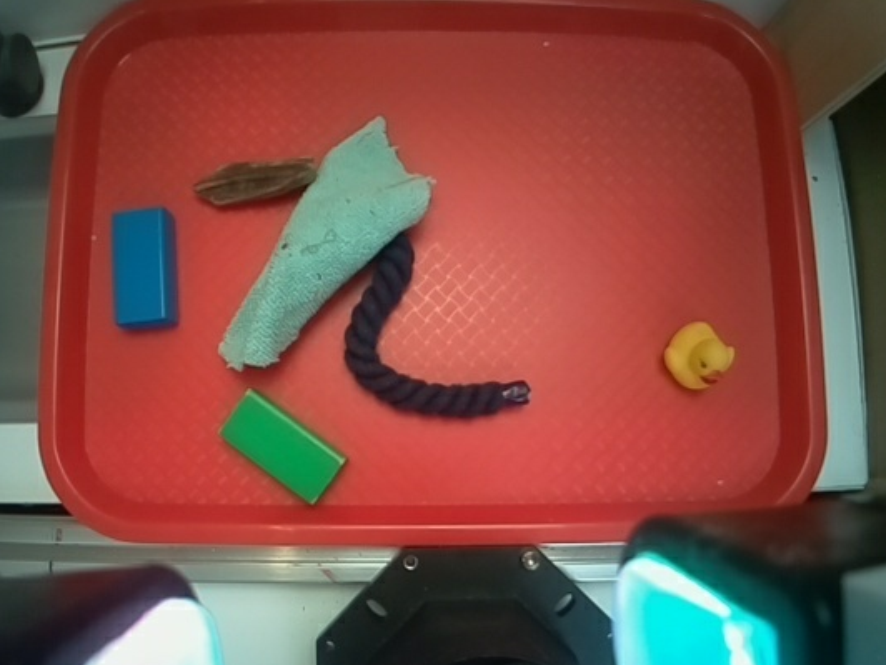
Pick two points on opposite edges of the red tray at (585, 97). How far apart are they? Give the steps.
Real size ≈ 41.7 cm
Edges: (47, 271), (813, 271)
Size in pixels = 813 - 47 = 766 px
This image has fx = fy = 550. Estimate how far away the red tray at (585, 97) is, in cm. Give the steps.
Distance = focal length * real size / size in pixels = 550 * 41.7 / 766 = 29.9 cm
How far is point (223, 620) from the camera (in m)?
0.29
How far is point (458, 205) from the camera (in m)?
0.30
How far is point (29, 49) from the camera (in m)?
0.29
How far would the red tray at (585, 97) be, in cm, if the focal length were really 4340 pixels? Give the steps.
Distance = focal length * real size / size in pixels = 4340 * 41.7 / 766 = 236.3 cm
